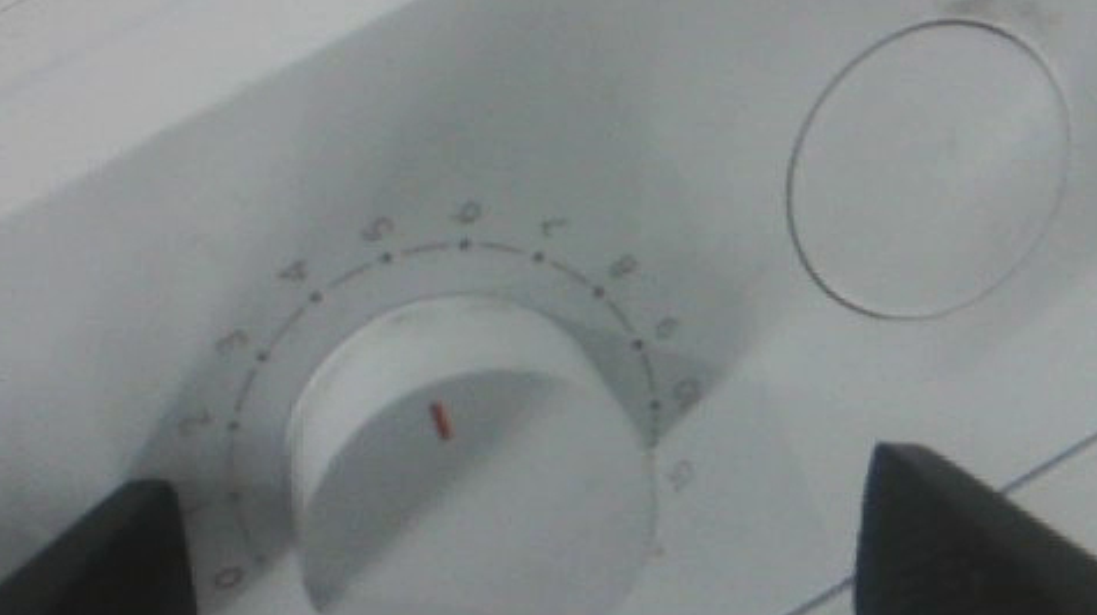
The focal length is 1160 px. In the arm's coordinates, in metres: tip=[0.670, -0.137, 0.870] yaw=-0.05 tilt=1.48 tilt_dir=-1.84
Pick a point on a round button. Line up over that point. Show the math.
Round button: pixel (933, 151)
Going straight down, the gripper lands at: (548, 527)
Error right in the picture ≈ -0.019 m (measured parallel to the ground, though from here the point appears right of the landing spot)
Error up in the picture ≈ -0.014 m (measured parallel to the ground, though from here the point appears above the landing spot)
Picture right, in the arm's axes = (cos(yaw), sin(yaw)) = (cos(-0.05), sin(-0.05)) = (0.999, -0.050)
Picture up, in the arm's axes = (-sin(yaw), cos(yaw)) = (0.050, 0.999)
Move = error right × picture right + error up × picture up = -0.019 × (0.999, -0.050) + (-0.014) × (0.050, 0.999) = (-0.020, -0.013) m
New position = tip + move = (0.670, -0.137) + (-0.020, -0.013) = (0.650, -0.150) m
Distance to move = √((-0.020)² + (-0.013)²) = 0.024 m
Lined up already (within 0.02 m)? 0.024 ≥ 0.02, so no
